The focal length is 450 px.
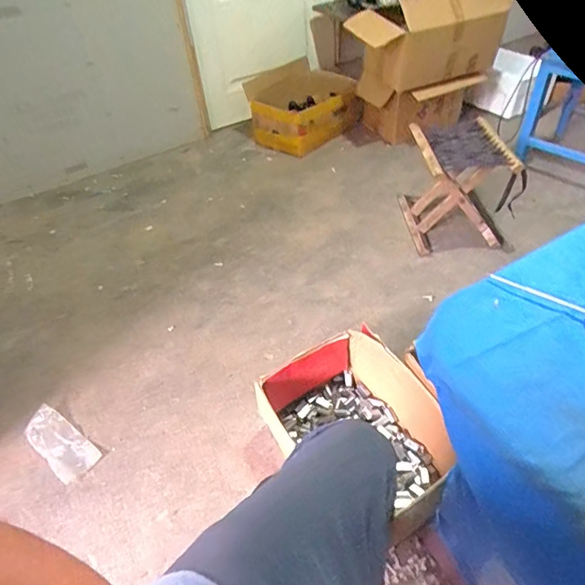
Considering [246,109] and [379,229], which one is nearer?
[379,229]

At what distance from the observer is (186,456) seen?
1062 mm

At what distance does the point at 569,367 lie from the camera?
430mm

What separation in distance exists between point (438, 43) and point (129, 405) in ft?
5.56

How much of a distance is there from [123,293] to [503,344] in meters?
1.28

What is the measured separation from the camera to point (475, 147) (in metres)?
1.44

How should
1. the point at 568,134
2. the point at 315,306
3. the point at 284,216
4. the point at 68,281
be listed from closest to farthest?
the point at 315,306 → the point at 68,281 → the point at 284,216 → the point at 568,134

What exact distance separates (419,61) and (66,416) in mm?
1746

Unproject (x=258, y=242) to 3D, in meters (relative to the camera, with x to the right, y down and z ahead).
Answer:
(-0.122, -0.177, 1.596)

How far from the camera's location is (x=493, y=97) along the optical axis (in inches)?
84.06

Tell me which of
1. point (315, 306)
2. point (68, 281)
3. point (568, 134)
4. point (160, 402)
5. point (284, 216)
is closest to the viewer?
point (160, 402)

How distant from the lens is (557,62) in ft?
5.16

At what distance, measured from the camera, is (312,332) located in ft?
4.32

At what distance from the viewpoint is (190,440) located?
1092 millimetres

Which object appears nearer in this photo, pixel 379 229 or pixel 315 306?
pixel 315 306

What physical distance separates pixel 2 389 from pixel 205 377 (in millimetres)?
569

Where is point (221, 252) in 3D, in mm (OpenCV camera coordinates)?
(-252, -142, 1588)

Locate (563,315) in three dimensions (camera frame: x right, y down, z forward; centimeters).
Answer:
(28.5, 2.4, 47.2)

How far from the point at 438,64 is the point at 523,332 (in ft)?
5.48

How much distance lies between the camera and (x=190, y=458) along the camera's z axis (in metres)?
1.06

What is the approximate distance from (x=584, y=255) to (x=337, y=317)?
2.752 feet

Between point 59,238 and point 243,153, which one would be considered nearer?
point 59,238

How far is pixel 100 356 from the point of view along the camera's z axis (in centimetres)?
128.4
